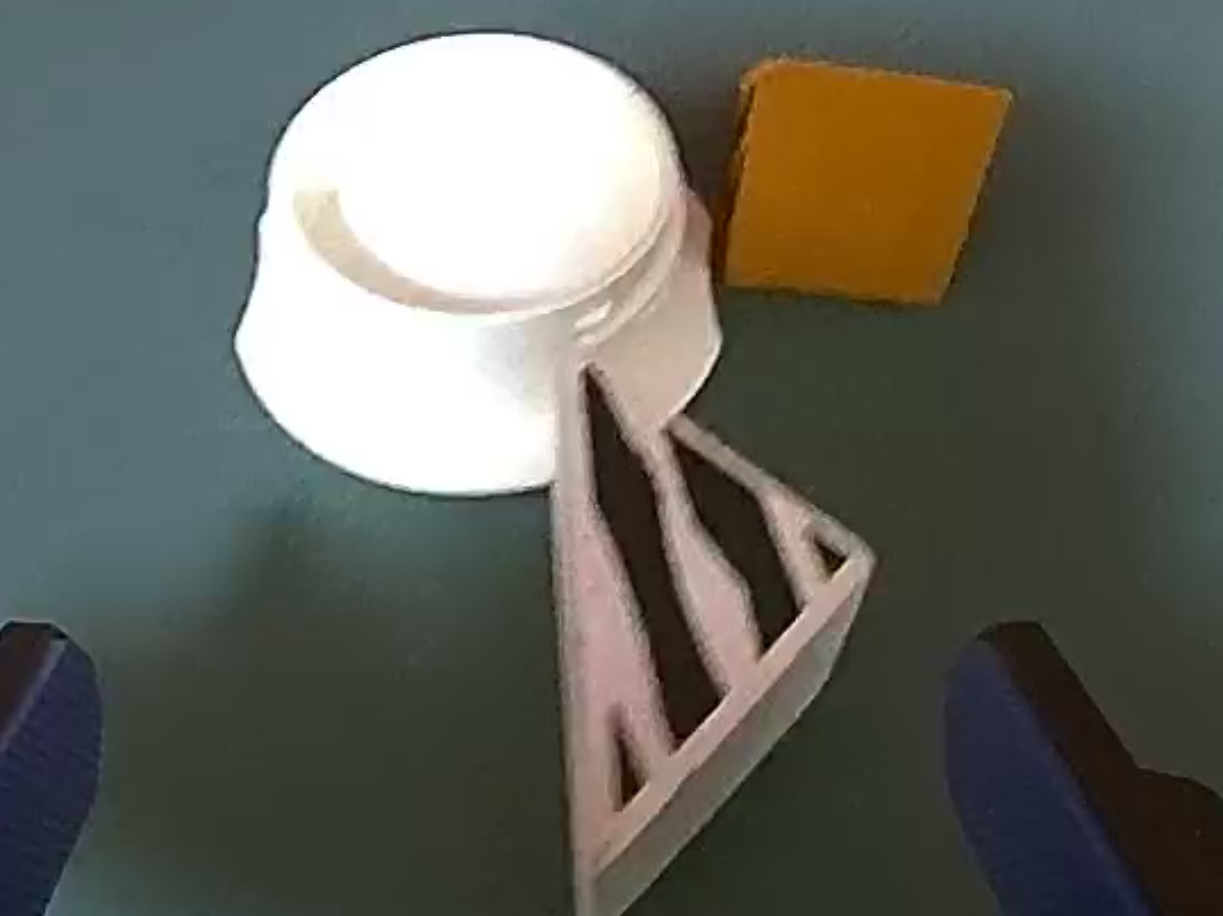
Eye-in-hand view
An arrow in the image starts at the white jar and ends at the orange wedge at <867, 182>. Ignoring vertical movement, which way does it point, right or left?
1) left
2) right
2)

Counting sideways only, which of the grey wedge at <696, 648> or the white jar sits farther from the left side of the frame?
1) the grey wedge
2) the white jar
1)

